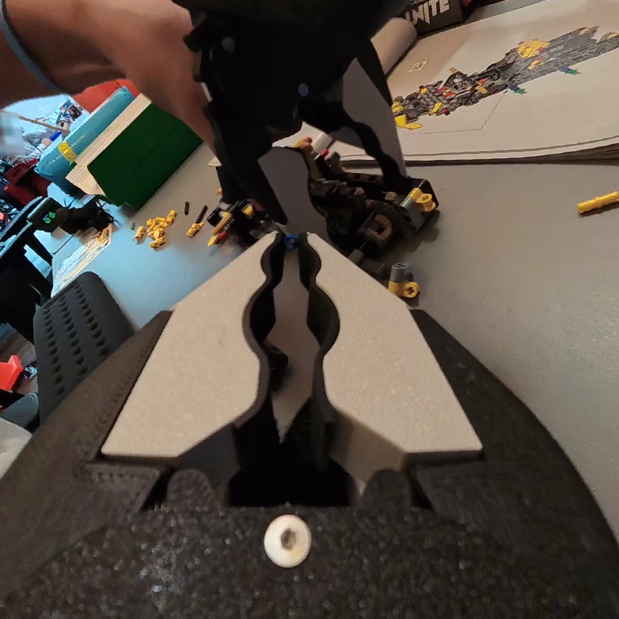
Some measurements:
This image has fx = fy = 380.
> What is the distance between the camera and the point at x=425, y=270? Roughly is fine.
Approx. 0.23 metres.
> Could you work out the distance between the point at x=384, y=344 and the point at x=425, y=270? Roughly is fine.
Approx. 0.15 metres.
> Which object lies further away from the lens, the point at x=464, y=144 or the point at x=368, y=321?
The point at x=464, y=144.
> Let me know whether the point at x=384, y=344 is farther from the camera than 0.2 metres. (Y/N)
N.
